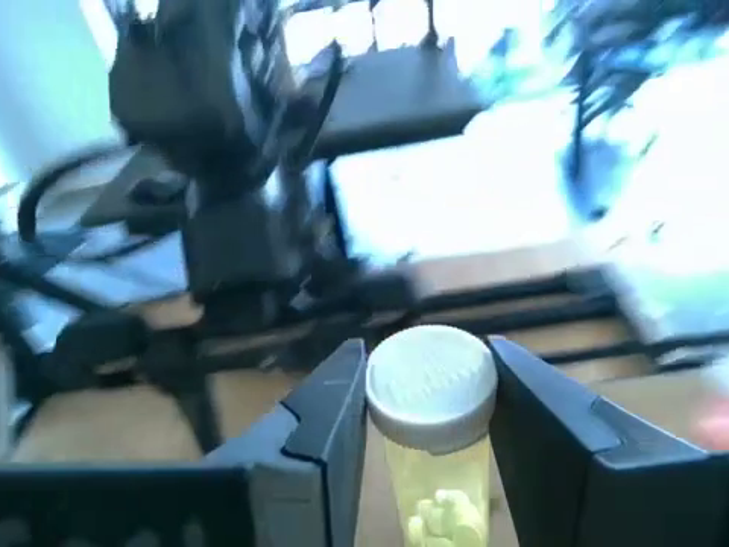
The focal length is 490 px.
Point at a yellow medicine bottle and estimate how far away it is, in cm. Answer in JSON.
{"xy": [430, 374], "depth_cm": 9.4}
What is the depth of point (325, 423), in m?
0.067
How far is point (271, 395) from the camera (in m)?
0.576
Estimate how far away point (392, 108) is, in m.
0.884
